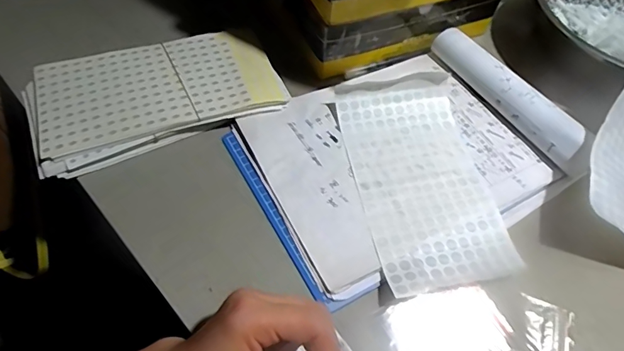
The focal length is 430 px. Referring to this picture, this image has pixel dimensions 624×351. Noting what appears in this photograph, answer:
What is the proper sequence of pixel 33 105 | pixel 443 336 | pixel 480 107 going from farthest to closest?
pixel 480 107, pixel 33 105, pixel 443 336

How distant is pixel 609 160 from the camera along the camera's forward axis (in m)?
0.403

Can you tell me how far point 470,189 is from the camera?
414 mm

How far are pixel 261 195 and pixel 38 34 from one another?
39.9 centimetres

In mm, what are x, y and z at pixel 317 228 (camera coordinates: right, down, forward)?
(5, 48, 384)

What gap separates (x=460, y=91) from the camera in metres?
0.489

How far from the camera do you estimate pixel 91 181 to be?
15.72 inches

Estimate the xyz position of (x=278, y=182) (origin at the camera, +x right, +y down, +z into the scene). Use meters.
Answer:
(-0.032, 0.007, 0.410)

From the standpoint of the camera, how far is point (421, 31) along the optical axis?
50.5 centimetres

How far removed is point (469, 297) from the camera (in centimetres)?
35.6

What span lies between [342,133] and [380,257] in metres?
0.141

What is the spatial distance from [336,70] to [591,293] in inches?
13.09

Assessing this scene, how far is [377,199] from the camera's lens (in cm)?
40.5

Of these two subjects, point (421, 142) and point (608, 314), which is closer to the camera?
point (608, 314)

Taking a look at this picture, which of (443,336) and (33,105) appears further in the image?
(33,105)

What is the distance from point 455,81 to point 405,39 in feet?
0.252

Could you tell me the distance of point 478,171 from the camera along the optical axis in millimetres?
427

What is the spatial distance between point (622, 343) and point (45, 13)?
722 mm

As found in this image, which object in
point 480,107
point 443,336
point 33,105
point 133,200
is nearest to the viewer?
point 443,336

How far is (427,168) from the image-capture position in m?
0.424

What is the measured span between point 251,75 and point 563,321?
370mm

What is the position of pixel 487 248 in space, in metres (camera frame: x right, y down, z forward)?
(0.157, 0.065, 0.382)

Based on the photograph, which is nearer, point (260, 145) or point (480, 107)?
point (260, 145)
